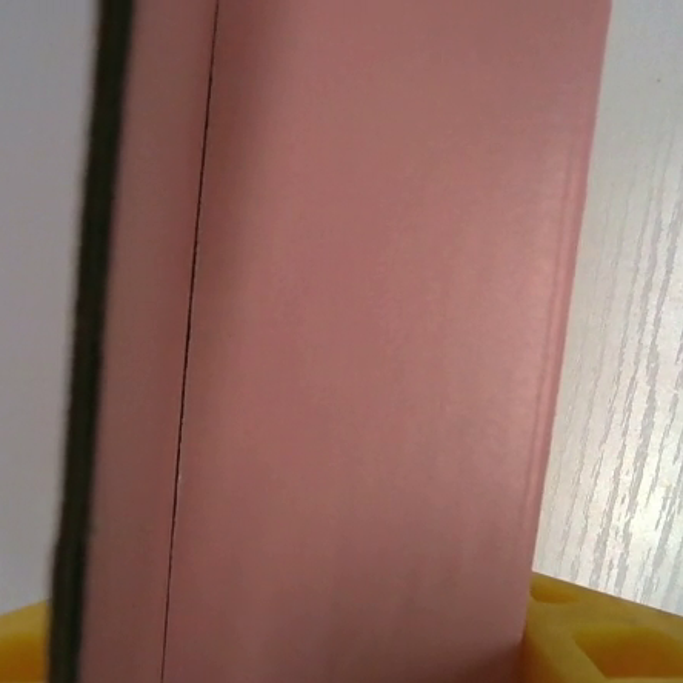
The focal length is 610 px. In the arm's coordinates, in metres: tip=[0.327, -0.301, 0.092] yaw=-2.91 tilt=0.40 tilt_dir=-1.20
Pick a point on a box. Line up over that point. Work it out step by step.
Box: at (360, 385)
Going straight down, the gripper lands at: (335, 592)
Error right in the image ~ 0.004 m
Error up in the image ~ 0.036 m
Image right, in the arm's axes = (cos(yaw), sin(yaw)) = (cos(-2.91), sin(-2.91)) = (-0.973, -0.230)
Image up, in the arm's axes = (-sin(yaw), cos(yaw)) = (0.230, -0.973)
Move = error right * image right + error up * image up = 0.004 * (-0.973, -0.230) + 0.036 * (0.230, -0.973) = (0.004, -0.036) m
Target = tip + move = (0.327, -0.301) + (0.004, -0.036) = (0.331, -0.337) m
Distance to move = sqrt(0.004**2 + (-0.036)**2) = 0.036 m
Already lined up (within 0.02 m)? 0.036 >= 0.02, so no
